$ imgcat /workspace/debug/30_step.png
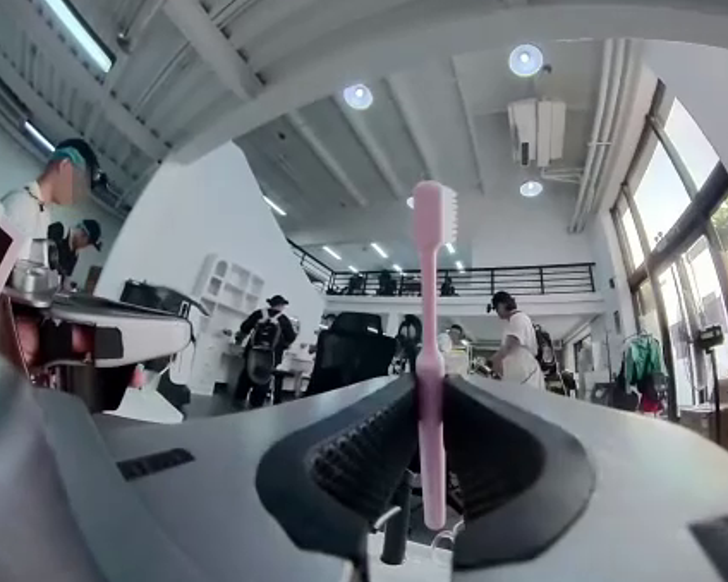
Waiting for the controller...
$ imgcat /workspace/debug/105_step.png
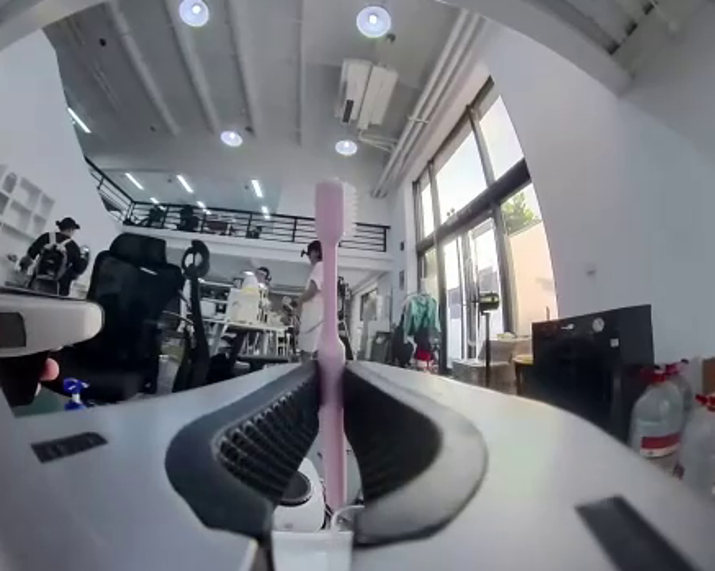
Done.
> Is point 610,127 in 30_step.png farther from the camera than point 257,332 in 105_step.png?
yes
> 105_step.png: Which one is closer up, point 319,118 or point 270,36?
point 270,36
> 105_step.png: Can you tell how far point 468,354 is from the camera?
~12.5 feet
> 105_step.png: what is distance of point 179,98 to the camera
~14.8 feet
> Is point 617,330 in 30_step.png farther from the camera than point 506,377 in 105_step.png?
yes
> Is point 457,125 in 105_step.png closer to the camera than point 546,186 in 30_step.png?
yes
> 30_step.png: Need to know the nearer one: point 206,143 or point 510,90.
point 206,143
